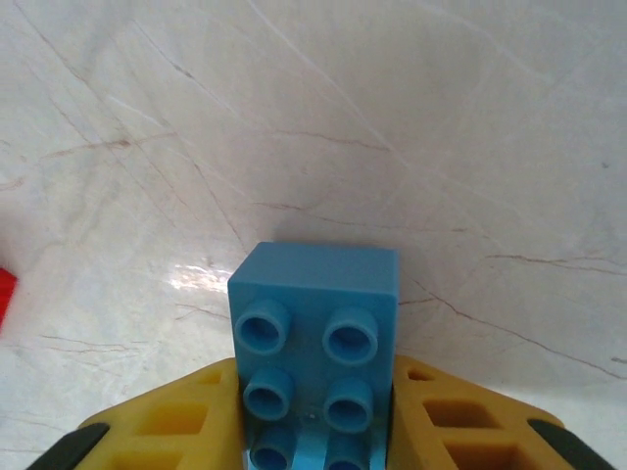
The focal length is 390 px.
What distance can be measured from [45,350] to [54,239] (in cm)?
4.3

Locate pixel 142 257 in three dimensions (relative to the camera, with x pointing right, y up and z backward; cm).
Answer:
(-4.5, -0.6, -10.3)

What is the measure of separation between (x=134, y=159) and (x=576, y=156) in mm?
96

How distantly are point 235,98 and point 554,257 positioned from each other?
0.249 feet

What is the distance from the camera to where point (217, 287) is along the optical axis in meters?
0.101

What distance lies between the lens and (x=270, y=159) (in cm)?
8.6

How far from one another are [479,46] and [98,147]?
8.7 cm

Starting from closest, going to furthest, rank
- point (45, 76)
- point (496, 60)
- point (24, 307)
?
point (496, 60) < point (45, 76) < point (24, 307)

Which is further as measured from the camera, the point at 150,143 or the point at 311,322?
the point at 150,143

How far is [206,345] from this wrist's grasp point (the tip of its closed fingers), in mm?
35

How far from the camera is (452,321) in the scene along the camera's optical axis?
9.1 centimetres

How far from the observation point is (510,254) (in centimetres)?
8.2

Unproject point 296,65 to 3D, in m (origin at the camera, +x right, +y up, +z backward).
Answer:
(-0.003, 0.035, -0.078)

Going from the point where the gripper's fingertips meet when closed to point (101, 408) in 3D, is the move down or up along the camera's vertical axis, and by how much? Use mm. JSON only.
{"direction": "down", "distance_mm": 24}

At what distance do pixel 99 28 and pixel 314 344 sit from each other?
81mm

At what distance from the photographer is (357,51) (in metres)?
0.074

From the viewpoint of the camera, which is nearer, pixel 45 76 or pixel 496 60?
pixel 496 60

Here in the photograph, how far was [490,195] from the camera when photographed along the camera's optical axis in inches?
3.10

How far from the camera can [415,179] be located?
81mm

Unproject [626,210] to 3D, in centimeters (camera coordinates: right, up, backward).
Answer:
(6.2, 0.5, -7.4)

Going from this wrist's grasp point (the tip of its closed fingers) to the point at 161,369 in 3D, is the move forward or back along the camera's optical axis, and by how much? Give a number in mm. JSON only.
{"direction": "forward", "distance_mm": 24}

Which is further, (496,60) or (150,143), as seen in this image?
(150,143)

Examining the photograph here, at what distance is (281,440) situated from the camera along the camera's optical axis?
3.09 inches

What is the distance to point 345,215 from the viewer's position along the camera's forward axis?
0.087m

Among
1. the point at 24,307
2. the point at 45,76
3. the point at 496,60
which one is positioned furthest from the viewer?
the point at 24,307

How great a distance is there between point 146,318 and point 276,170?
6.0 centimetres

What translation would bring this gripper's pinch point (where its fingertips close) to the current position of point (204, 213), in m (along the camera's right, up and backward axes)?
(-0.027, 0.041, -0.002)
